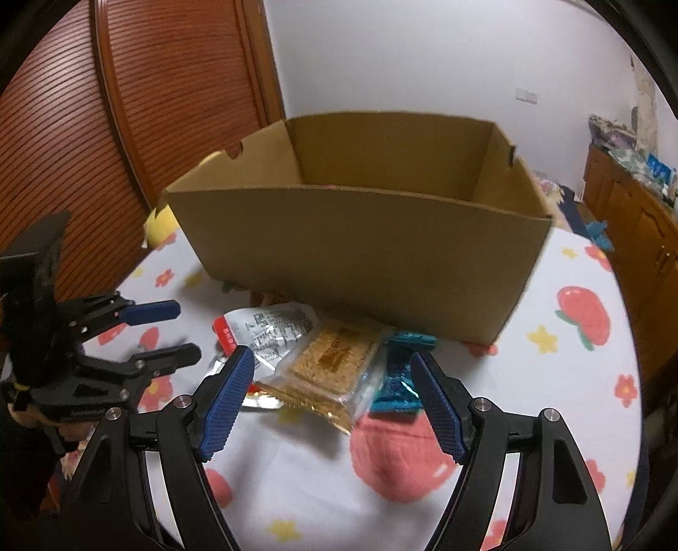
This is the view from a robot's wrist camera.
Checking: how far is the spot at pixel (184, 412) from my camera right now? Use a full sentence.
The depth of the spot at pixel (184, 412) is 2.7 inches.
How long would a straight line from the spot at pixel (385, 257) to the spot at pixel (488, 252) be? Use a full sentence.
From the spot at pixel (385, 257) to the spot at pixel (488, 252) it is 2.4 inches.
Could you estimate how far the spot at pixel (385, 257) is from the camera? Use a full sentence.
The distance from the camera to the spot at pixel (385, 257) is 6.0 inches.
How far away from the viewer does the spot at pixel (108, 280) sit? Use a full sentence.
From the viewpoint of this photo, the spot at pixel (108, 280) is 25.0 inches away.
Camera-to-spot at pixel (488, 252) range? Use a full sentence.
From the viewpoint of this photo, the spot at pixel (488, 252) is 4.7 inches away.
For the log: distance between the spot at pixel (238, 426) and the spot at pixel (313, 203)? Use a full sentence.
The direct distance between the spot at pixel (238, 426) and the spot at pixel (313, 203) works out to 6.5 inches.
